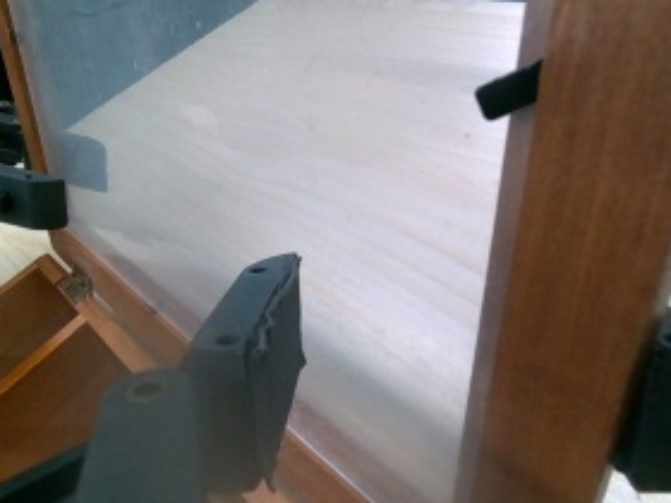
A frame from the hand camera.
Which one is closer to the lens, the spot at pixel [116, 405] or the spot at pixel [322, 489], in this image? The spot at pixel [116, 405].
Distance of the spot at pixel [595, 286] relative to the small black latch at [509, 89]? Roughly 2.5 cm.
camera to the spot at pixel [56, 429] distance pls The depth is 21.5 cm.
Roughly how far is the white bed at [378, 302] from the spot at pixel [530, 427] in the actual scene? I don't see the white bed anywhere in the frame.
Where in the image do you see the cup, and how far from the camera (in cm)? I can't see the cup here.
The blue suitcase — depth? No blue suitcase in view, so I can't say.
